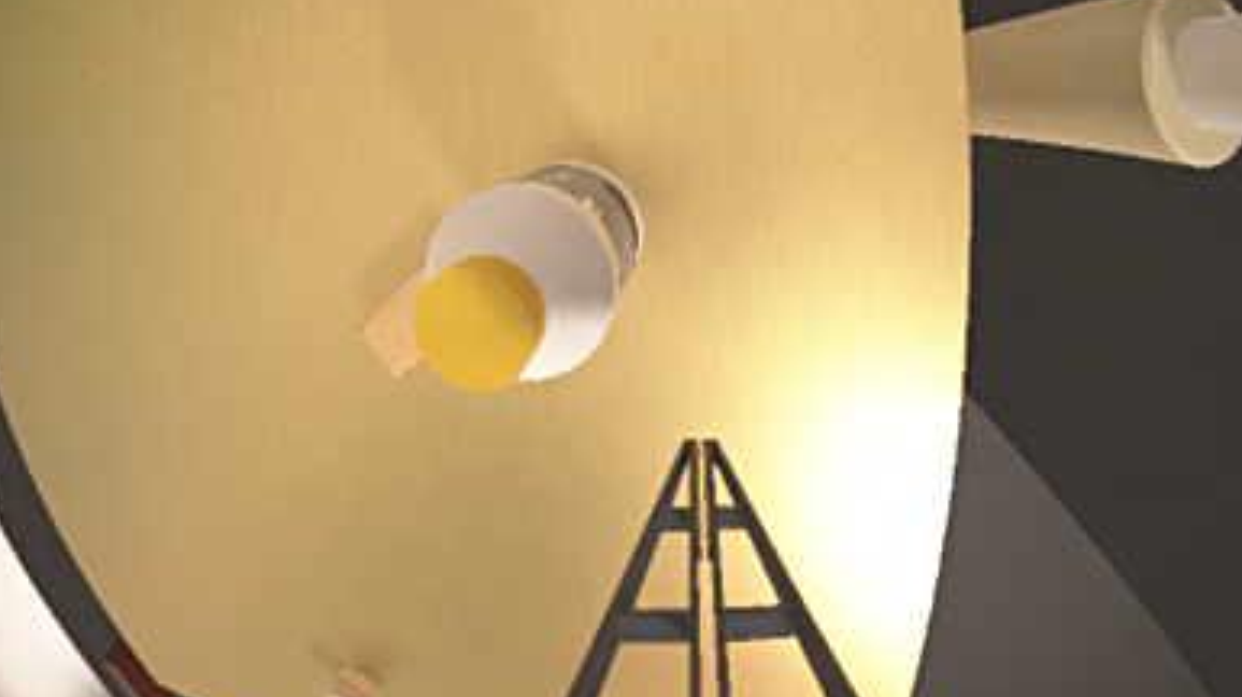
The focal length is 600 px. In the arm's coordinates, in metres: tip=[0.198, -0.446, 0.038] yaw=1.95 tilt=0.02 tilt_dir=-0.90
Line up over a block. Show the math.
Block: pixel (353, 695)
Spot straight below the gripper: (700, 315)
Error right in the image ≈ -0.256 m
Error up in the image ≈ -0.284 m
Image right, in the arm's axes = (cos(yaw), sin(yaw)) = (cos(1.95), sin(1.95)) = (-0.370, 0.929)
Image up, in the arm's axes = (-sin(yaw), cos(yaw)) = (-0.929, -0.370)
Move = error right × image right + error up × image up = -0.256 × (-0.370, 0.929) + (-0.284) × (-0.929, -0.370) = (0.359, -0.133) m
Goal = tip + move = (0.198, -0.446) + (0.359, -0.133) = (0.557, -0.579) m
Distance to move = √(0.359² + (-0.133)²) = 0.383 m
Lined up to begin with (within 0.02 m)? 0.383 ≥ 0.02, so no
